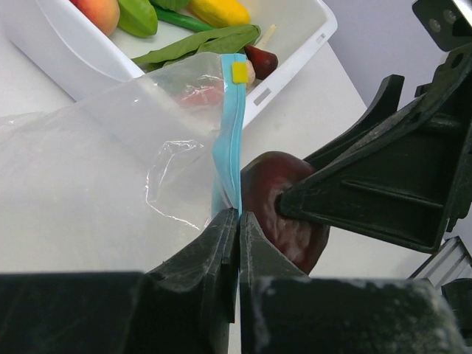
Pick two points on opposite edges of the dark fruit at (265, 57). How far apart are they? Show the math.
Actual span ≈ 4.0 cm
Opposite edges: (252, 63), (274, 54)
Apparent span = sqrt((274 - 252)^2 + (63 - 54)^2) = 24 px
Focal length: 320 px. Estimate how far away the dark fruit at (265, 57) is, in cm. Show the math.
Depth = focal length * actual span / apparent span = 320 * 4.0 / 24 = 53.3 cm
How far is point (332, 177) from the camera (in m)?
0.17
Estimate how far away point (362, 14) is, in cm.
78.8
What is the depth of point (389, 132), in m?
0.17
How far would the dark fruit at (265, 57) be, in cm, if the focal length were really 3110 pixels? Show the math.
Depth = focal length * actual span / apparent span = 3110 * 4.0 / 24 = 518.3 cm
